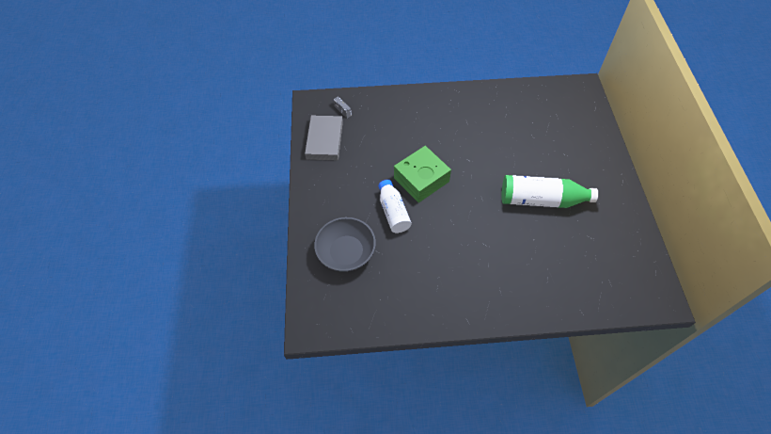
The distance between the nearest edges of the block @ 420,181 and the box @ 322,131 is 0.140 metres.
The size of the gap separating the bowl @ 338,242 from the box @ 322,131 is 0.179 metres.
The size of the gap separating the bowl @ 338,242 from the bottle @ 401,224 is 0.040 metres.
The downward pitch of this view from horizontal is 58°.
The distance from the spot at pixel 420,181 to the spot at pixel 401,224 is 0.112 metres.
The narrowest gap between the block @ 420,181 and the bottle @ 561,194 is 0.119 metres.
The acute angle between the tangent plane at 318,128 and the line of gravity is 90°.
